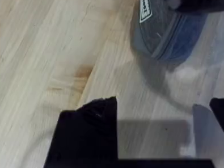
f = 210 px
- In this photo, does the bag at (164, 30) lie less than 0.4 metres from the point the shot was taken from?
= Yes.
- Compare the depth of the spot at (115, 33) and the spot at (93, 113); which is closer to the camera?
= spot at (93, 113)
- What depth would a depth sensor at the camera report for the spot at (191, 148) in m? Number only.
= 0.243
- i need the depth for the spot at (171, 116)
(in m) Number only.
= 0.253
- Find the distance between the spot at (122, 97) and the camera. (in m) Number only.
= 0.261
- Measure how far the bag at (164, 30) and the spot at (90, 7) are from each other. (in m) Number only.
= 0.128
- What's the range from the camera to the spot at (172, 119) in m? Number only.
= 0.252
